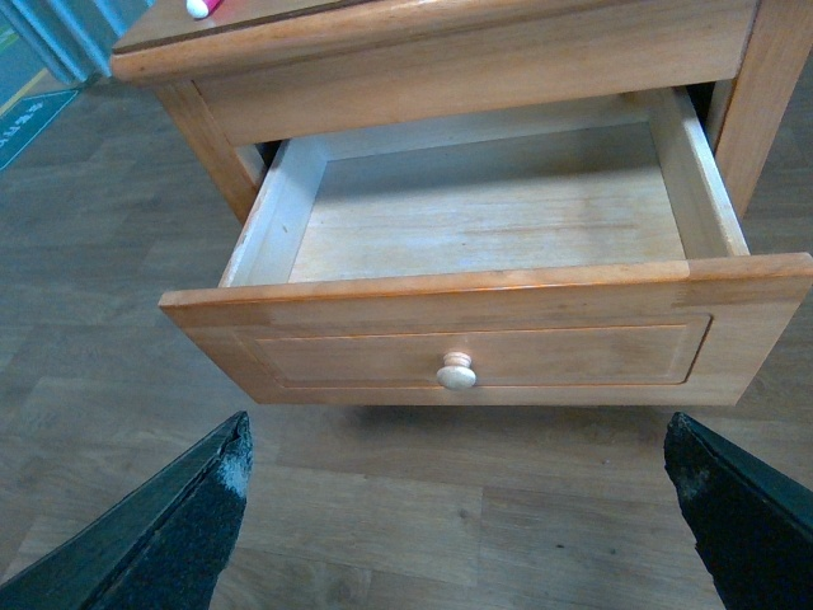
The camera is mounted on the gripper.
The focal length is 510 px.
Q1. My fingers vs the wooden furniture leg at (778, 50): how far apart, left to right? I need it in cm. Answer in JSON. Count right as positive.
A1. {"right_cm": 21.8}

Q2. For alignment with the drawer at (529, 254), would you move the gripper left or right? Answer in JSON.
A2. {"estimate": "right"}

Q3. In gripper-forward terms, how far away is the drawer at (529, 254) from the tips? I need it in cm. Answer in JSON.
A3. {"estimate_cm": 30.8}

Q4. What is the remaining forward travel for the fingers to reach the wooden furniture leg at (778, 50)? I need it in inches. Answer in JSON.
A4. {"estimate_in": 10.7}

